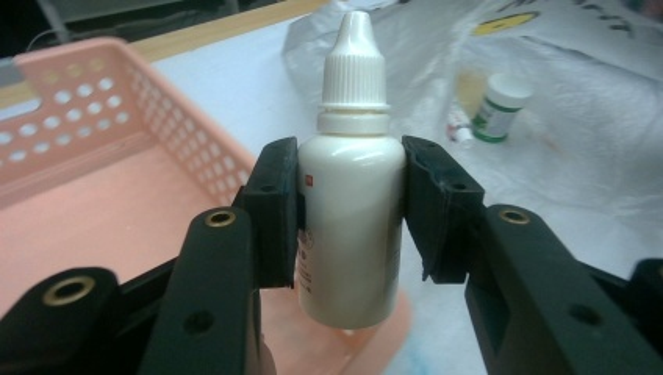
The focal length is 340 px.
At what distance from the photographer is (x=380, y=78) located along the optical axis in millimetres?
98

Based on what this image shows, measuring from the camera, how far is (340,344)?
0.648ft

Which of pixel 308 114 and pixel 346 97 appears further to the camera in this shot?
pixel 308 114

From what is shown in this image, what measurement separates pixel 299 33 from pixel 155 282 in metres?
0.404

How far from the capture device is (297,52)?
15.47 inches

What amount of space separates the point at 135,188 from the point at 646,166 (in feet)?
1.526

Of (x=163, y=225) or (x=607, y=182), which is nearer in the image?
(x=163, y=225)

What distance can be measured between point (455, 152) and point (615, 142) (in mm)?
178

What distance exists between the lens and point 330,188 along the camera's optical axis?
0.318ft

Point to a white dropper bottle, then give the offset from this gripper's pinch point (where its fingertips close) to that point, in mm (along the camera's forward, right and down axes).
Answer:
(352, 203), offset (-10, 1, 9)

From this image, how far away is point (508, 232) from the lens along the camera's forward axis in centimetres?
6.9

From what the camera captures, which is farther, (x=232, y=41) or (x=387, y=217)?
(x=232, y=41)

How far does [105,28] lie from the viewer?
1.448 m

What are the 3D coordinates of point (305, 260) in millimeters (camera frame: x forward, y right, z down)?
(108, -8, 23)

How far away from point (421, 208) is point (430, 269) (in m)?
0.016

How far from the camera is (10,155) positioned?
0.244 metres

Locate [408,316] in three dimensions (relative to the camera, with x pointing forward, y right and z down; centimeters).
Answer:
(13.2, 3.0, 5.0)

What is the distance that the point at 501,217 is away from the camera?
7.4cm
